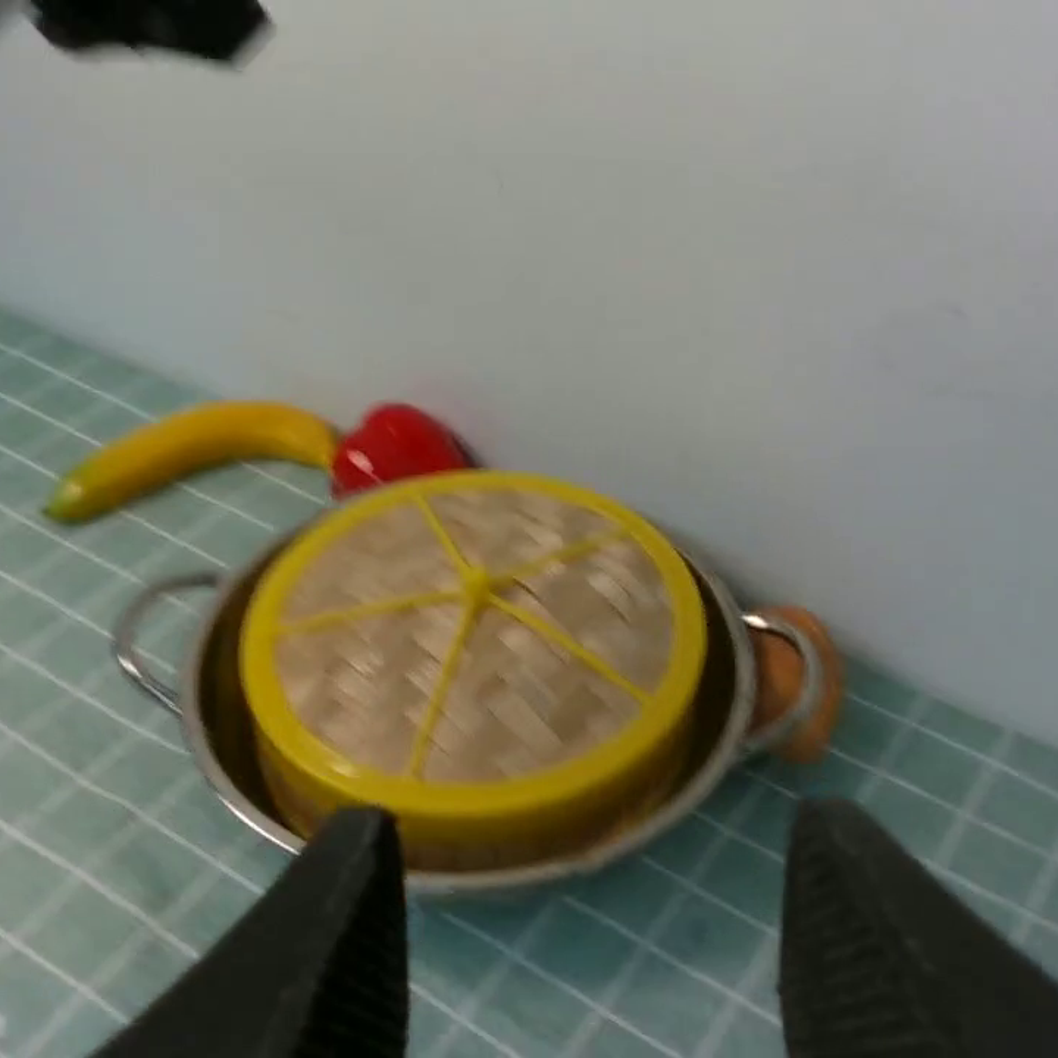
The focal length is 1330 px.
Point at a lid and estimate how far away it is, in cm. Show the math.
Position in the image: (475, 648)
Edge pixels: (241, 645), (704, 645)
Size in pixels = 704 - 241 = 463 px
Real size ≈ 20.9 cm
Depth = focal length * real size / size in pixels = 1330 * 20.9 / 463 = 60.0 cm
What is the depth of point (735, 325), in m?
0.649
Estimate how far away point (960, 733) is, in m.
0.699
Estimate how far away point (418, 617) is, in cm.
59.8
